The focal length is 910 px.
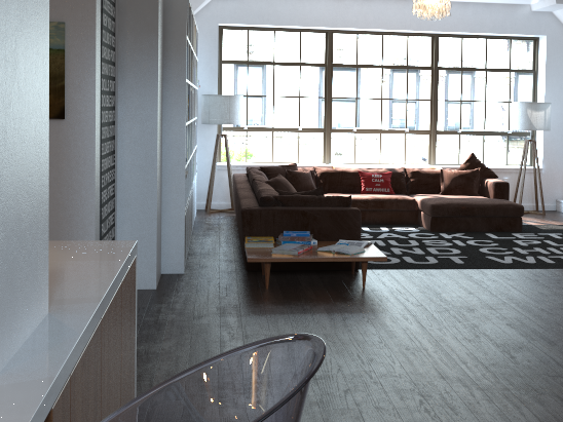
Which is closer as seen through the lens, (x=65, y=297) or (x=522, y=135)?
(x=65, y=297)

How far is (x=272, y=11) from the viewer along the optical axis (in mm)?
12506

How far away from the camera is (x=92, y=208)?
19.4ft

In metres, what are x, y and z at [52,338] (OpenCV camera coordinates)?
(-0.56, 0.31, 2.35)

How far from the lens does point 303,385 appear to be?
1.52m

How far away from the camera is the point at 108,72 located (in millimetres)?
6402

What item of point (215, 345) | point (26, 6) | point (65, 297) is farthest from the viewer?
point (215, 345)

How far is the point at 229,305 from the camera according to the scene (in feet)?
22.0

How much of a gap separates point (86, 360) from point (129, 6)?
4973 mm

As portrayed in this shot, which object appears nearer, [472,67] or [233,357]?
[233,357]

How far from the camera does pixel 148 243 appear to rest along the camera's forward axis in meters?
7.25

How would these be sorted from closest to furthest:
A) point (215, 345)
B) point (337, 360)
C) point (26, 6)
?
1. point (26, 6)
2. point (337, 360)
3. point (215, 345)

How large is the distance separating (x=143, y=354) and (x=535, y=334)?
248 cm

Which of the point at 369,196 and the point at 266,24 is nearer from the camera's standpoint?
the point at 369,196

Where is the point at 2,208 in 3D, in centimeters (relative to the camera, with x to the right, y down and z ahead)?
(-60, -1, 205)

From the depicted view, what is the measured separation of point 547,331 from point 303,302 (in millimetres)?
1818

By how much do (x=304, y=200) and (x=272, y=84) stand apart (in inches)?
200

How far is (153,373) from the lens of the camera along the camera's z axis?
5049mm

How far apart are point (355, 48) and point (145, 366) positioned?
28.4ft

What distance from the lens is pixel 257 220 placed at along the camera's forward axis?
799 centimetres

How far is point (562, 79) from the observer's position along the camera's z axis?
1290 cm

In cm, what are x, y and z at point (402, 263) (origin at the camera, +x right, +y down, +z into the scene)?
(113, 49, 847)

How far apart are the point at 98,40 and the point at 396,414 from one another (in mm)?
3080
